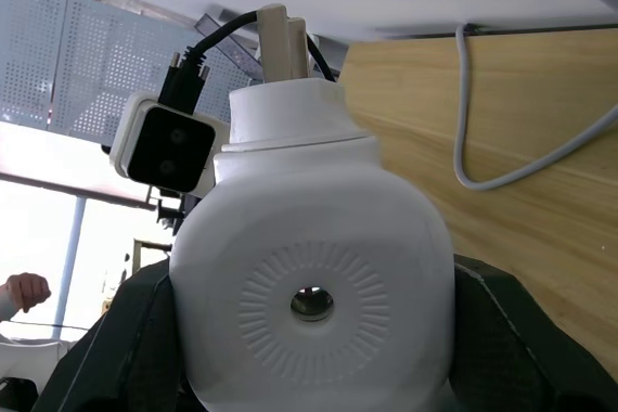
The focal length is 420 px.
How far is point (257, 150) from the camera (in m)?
0.08
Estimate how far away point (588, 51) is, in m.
0.30
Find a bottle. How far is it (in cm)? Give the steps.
Location: (312, 261)
Edge pixels: (171, 268), (451, 247)
Size in the image = √((451 - 171)² + (268 - 247)²) = 281 px
Real size ≈ 5.5 cm
Depth = focal length × real size / size in the image = 420 × 5.5 / 281 = 8.2 cm
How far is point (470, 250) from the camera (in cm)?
37.2
